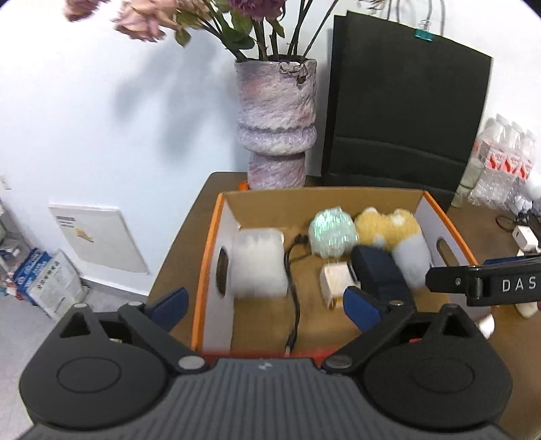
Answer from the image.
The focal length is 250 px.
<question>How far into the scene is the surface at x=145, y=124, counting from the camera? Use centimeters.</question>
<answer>49.4 centimeters</answer>
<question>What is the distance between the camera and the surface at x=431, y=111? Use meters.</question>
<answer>0.297 meters</answer>
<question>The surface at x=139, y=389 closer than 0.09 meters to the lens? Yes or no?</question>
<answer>Yes</answer>
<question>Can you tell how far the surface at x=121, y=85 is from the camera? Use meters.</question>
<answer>0.428 meters</answer>
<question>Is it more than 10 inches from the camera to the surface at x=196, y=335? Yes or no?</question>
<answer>No</answer>
